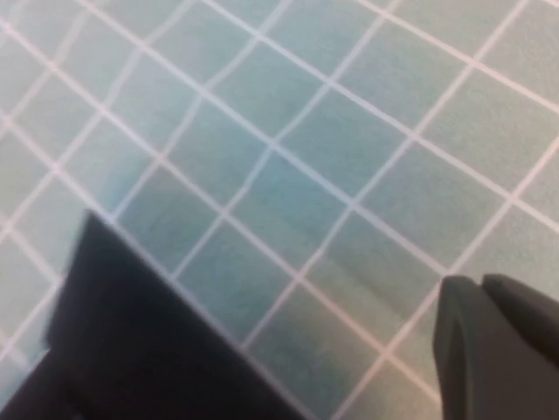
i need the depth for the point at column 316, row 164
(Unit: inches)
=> 10.8 in
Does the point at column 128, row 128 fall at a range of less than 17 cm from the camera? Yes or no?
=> no
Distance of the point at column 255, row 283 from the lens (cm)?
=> 26.7 cm
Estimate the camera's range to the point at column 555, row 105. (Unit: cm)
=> 24.8 cm
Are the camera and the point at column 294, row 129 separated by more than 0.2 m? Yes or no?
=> yes
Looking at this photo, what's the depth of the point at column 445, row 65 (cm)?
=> 26.9 cm
